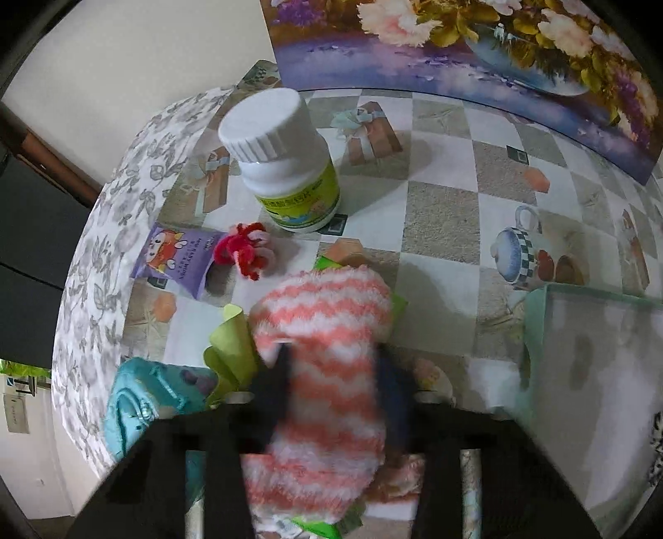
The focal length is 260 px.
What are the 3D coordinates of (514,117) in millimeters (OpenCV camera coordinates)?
(222, -202, 194)

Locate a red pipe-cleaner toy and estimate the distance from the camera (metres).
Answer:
(246, 248), 0.175 metres

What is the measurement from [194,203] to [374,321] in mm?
225

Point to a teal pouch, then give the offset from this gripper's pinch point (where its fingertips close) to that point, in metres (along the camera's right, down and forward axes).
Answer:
(141, 398), offset (-0.096, 0.023, -0.037)

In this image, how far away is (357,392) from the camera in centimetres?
10.1

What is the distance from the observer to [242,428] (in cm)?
7.1

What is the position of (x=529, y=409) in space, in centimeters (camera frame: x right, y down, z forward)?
(12.6, 7.9, 10.9)

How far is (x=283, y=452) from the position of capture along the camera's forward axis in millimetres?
83

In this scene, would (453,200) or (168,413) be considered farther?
(453,200)

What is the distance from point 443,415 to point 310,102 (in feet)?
1.089

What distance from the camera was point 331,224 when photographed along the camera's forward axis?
7.84 inches

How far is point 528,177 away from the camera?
172 millimetres

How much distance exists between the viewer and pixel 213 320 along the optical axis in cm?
19.6

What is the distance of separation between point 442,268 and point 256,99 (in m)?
0.166

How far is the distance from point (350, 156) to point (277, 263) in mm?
120

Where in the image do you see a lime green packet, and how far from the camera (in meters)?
(232, 348), 0.132 meters

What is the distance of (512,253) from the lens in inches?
6.35

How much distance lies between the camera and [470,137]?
196 millimetres

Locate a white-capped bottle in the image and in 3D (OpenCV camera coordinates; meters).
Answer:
(285, 166), at (-0.024, -0.065, 0.127)

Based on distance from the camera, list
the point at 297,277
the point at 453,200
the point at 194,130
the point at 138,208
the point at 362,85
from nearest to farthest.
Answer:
the point at 297,277 → the point at 453,200 → the point at 362,85 → the point at 138,208 → the point at 194,130

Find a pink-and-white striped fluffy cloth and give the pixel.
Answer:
[323,352]

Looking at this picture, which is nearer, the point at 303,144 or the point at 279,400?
the point at 279,400

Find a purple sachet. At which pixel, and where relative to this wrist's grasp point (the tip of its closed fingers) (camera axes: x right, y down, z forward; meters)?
(176, 258), offset (-0.135, -0.057, 0.062)
